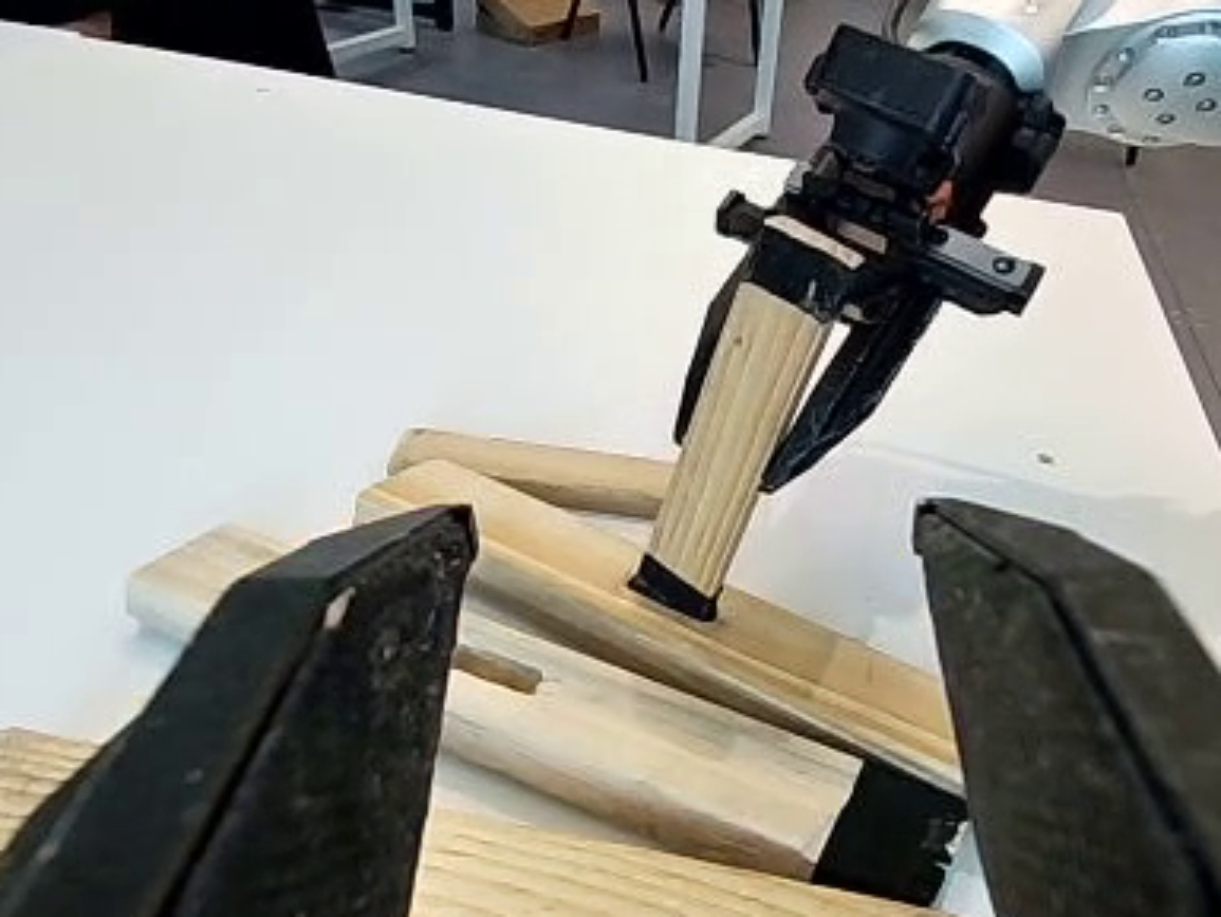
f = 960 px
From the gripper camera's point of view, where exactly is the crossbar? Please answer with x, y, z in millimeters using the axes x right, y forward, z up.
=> [19, 264, 7]
